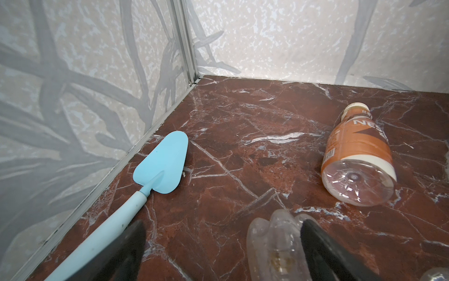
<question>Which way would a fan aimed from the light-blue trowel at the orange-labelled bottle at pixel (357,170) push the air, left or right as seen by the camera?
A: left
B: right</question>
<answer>B</answer>
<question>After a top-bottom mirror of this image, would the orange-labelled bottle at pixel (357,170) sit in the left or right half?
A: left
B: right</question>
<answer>B</answer>
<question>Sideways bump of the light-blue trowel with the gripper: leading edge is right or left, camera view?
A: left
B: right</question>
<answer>A</answer>
